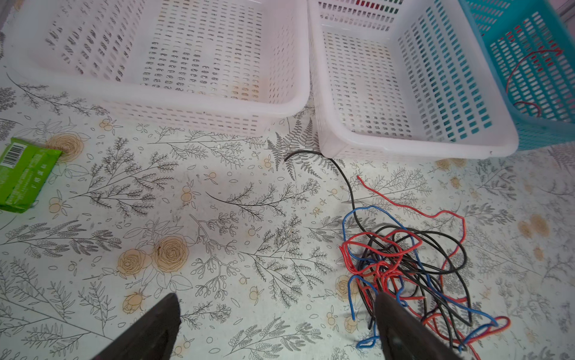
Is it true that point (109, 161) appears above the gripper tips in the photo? Yes
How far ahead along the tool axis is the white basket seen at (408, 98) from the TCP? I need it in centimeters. Approximately 34.9 centimeters
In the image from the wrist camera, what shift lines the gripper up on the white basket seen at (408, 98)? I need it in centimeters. Right: 25.1 centimeters / up: 6.1 centimeters
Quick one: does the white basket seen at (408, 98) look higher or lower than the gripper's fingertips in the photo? Higher
